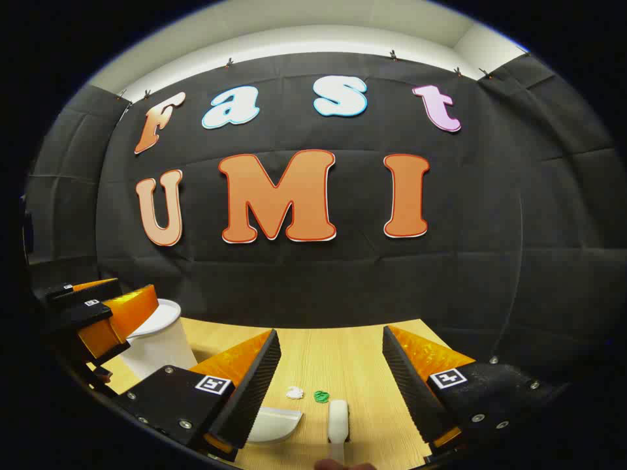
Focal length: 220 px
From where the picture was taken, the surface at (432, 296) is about 59.8 cm away.
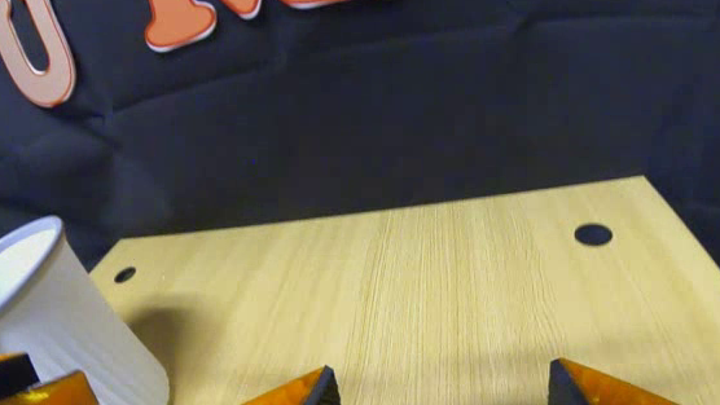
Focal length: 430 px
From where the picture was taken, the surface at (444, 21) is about 42.5 cm away.
